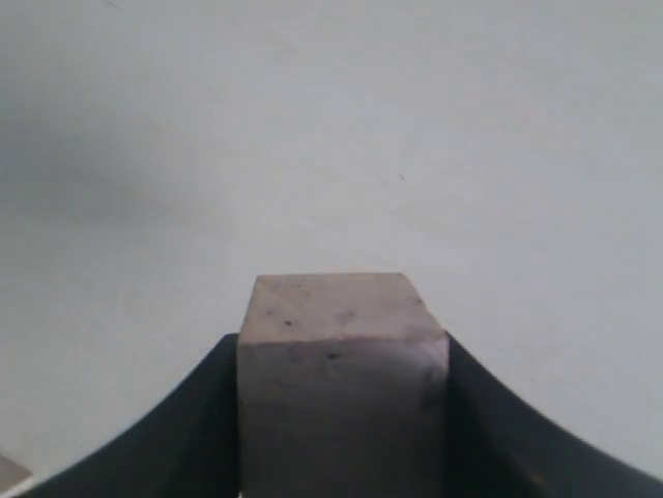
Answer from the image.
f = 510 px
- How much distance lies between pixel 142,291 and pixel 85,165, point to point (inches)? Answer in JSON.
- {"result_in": 2.4}
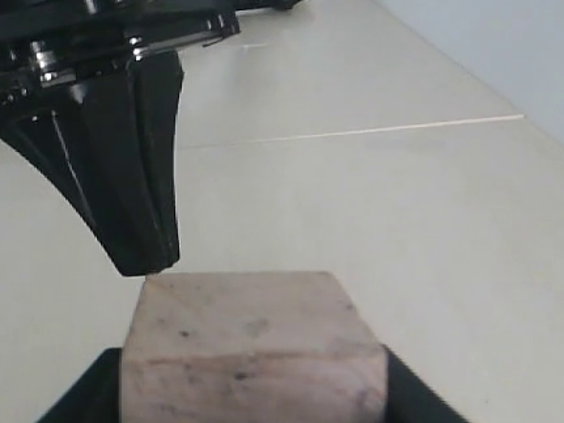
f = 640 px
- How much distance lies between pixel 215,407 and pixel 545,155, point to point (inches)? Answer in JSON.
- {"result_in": 27.8}
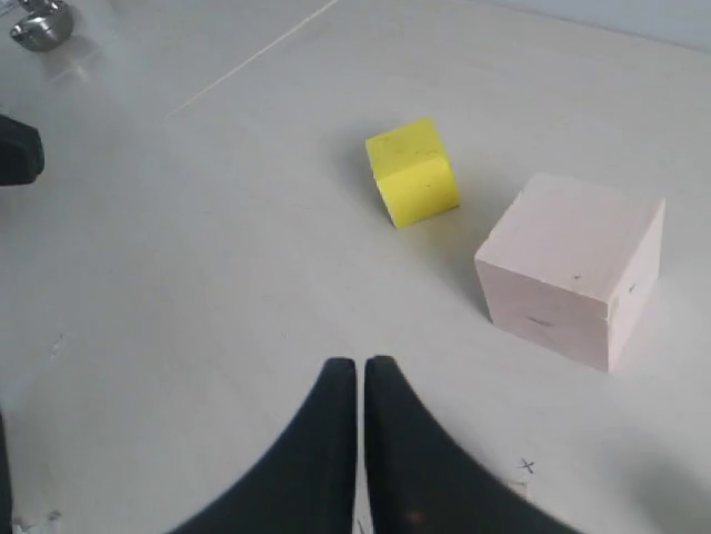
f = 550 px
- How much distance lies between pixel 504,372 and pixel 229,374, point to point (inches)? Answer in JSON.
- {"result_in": 8.7}
